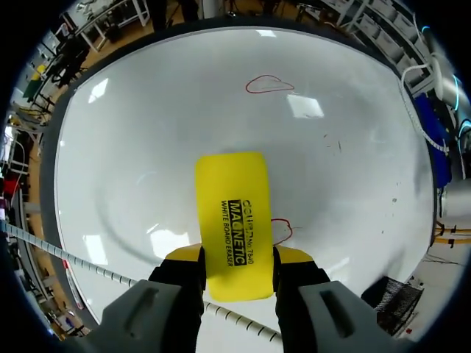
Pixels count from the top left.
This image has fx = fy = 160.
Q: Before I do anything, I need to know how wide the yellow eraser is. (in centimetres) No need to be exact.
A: approx. 4 cm
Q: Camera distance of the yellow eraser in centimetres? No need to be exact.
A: approx. 10 cm
